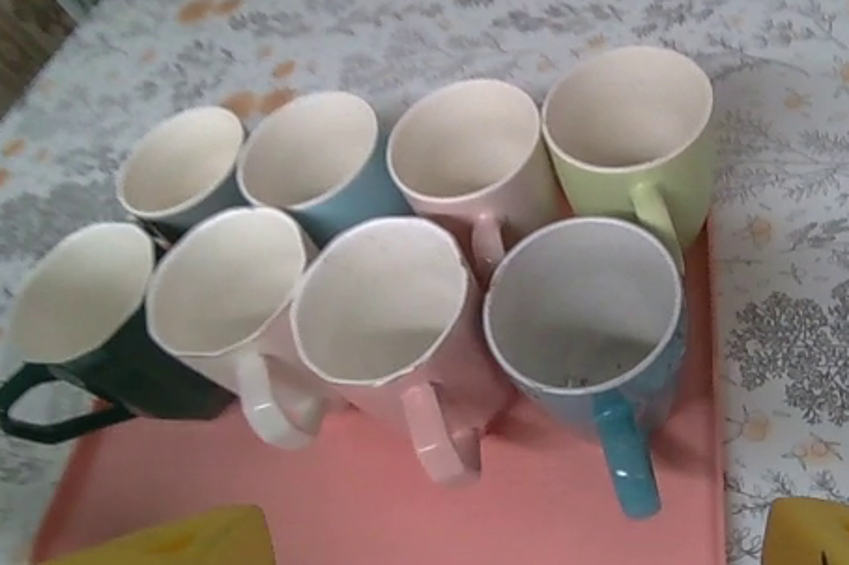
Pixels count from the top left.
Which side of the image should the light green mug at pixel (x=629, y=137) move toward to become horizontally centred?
left
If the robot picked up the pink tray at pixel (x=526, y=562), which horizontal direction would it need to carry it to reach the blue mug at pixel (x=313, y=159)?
left
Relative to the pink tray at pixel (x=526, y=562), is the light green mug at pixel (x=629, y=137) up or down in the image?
up
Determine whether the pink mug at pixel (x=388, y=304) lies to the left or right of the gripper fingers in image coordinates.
left
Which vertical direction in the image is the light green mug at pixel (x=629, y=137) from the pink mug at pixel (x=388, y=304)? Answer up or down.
up
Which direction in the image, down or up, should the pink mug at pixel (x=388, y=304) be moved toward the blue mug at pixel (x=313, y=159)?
up
